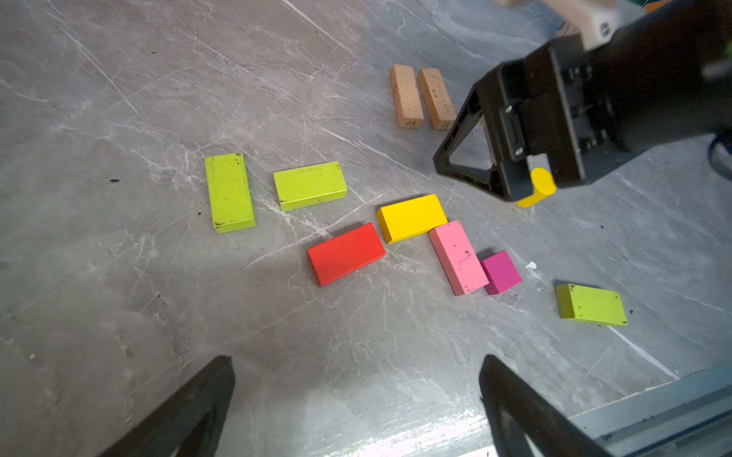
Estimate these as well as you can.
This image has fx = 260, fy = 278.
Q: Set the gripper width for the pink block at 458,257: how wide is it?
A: roughly 3.2cm
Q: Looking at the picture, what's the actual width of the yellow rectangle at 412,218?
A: roughly 3.3cm
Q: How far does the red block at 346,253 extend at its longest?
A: roughly 6.1cm
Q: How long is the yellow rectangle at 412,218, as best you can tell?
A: roughly 6.3cm
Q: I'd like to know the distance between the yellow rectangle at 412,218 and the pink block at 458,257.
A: roughly 5.3cm
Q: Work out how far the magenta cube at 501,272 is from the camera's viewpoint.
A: roughly 23.6cm
